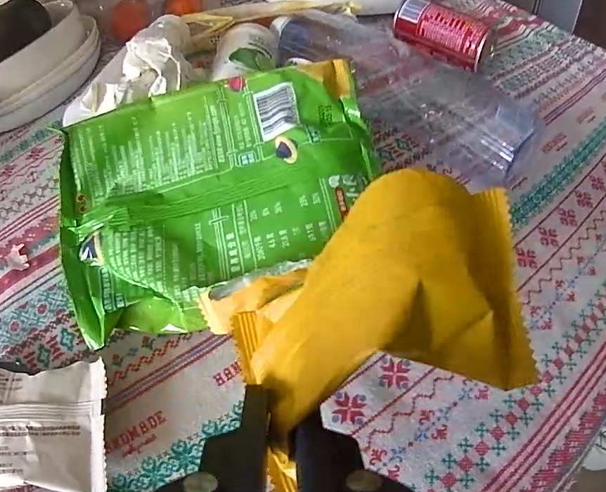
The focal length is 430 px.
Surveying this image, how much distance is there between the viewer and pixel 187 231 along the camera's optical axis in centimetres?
21.1

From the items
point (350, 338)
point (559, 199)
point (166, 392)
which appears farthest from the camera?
point (559, 199)

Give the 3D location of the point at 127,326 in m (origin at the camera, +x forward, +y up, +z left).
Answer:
(0.206, -0.040, 0.090)

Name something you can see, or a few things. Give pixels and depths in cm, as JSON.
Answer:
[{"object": "patterned worktop", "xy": [543, 424], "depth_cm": 17.6}, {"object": "yellow wrapper", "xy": [404, 285], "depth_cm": 9.0}]

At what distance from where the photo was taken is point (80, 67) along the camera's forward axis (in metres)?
0.33

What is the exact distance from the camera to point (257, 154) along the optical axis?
221 mm

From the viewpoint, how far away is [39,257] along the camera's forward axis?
0.24 m

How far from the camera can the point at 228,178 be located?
0.22 metres

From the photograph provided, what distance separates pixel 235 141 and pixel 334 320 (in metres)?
0.15

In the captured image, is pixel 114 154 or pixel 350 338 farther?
pixel 114 154

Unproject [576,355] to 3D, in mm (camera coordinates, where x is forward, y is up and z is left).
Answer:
(196, -55, -150)

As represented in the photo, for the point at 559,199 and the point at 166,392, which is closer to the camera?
the point at 166,392

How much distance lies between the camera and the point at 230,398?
0.620 ft

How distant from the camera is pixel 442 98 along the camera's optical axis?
0.24 metres

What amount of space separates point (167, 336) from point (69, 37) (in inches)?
11.54

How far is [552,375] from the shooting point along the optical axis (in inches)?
7.50

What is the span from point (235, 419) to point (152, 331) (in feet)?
0.21

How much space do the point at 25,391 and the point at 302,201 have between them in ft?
0.55
